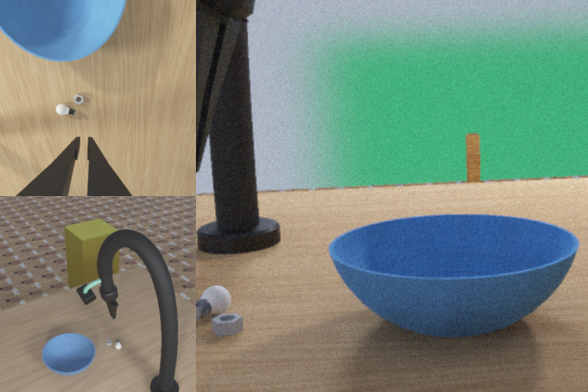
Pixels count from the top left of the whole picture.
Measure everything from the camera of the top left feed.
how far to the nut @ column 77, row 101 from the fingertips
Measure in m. 0.115 metres away.
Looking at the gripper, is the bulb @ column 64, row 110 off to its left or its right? The bulb @ column 64, row 110? left.
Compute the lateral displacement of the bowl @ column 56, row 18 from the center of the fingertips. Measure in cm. Just about 5.1 centimetres to the left.
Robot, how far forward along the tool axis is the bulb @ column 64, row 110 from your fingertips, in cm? Something like 9.5 centimetres.
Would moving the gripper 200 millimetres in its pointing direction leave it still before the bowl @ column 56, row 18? Nope
